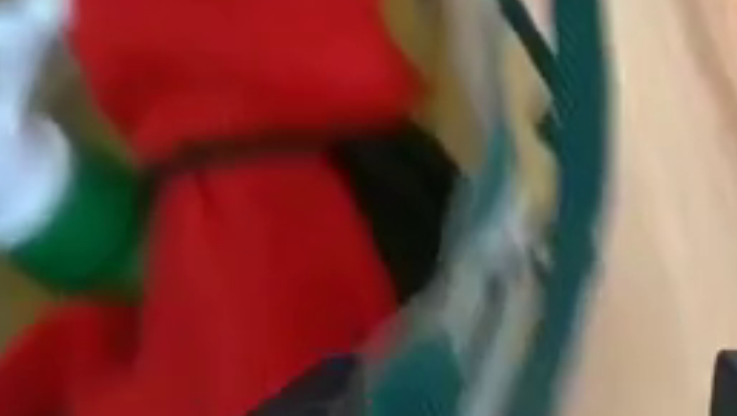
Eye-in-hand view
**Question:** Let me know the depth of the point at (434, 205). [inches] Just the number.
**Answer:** 6.9

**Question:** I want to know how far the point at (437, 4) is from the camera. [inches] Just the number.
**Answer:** 6.8

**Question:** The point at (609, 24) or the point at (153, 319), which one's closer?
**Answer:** point at (153, 319)

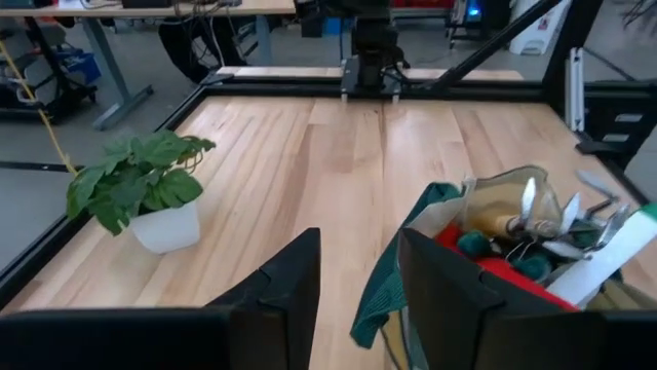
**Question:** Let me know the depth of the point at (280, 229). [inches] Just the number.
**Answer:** 16.2

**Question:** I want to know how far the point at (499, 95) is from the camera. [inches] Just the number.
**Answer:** 26.7

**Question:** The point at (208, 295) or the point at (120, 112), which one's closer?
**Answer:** point at (208, 295)

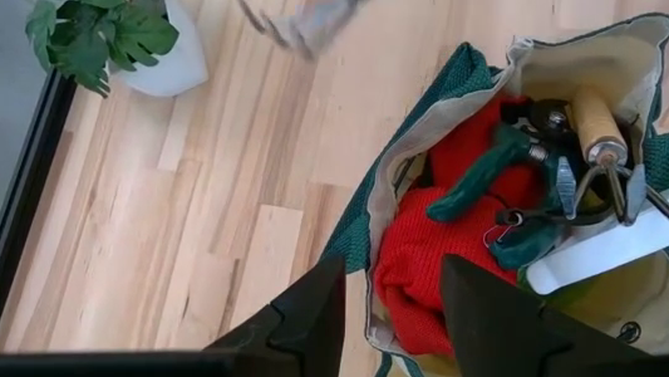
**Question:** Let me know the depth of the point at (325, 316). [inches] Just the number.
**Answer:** 3.0

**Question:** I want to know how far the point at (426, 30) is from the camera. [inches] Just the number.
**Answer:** 14.3

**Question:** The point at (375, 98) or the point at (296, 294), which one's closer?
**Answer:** point at (296, 294)

